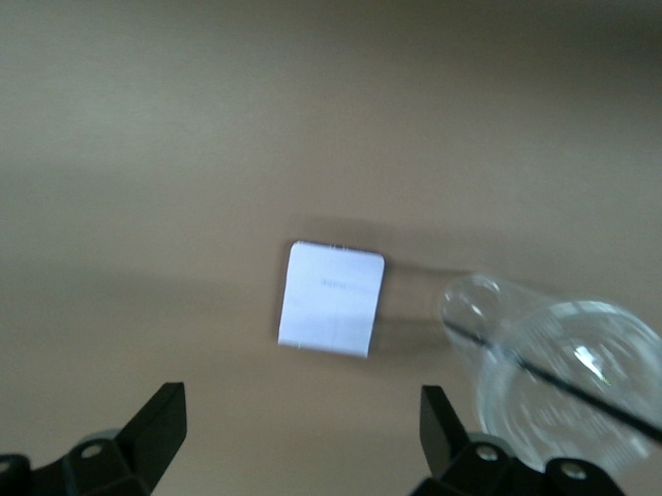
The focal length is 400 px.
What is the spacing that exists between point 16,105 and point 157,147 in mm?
108

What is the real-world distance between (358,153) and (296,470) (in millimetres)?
288

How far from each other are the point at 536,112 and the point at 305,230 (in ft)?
0.674

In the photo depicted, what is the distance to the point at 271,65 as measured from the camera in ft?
0.986

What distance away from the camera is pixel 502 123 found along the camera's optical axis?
314 millimetres

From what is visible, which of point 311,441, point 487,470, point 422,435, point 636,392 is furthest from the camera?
point 311,441

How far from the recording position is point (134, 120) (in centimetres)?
30.5

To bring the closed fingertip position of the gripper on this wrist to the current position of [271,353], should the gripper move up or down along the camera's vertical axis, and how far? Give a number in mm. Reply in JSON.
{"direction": "down", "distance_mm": 30}

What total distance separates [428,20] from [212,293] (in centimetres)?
27.3

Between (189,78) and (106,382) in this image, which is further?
(106,382)

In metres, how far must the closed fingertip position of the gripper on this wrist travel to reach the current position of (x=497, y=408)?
0.109

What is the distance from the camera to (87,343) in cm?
33.6

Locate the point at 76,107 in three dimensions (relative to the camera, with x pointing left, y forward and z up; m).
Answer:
(0.196, 0.301, 0.108)

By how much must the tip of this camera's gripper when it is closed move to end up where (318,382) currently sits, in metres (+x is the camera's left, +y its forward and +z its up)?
(0.003, 0.186, -0.057)

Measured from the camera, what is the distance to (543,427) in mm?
212

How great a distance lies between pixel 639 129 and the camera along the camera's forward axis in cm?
31.8

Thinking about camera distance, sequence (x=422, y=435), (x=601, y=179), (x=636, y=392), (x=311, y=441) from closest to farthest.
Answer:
(x=422, y=435) → (x=636, y=392) → (x=601, y=179) → (x=311, y=441)

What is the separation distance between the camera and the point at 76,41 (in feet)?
0.963

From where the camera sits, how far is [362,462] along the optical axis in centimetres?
36.5

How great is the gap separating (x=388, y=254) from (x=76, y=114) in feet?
0.873

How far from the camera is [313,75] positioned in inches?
11.93

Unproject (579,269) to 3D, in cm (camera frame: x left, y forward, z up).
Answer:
(-20.9, 33.8, -1.7)

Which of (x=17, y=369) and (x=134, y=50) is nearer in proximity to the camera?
(x=134, y=50)

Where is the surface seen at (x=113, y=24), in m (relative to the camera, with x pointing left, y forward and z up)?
(0.162, 0.292, 0.166)

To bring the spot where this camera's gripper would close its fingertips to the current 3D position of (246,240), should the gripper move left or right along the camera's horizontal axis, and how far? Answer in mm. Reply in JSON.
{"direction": "left", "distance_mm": 60}

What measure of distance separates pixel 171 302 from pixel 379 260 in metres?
0.175

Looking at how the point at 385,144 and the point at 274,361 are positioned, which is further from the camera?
the point at 274,361
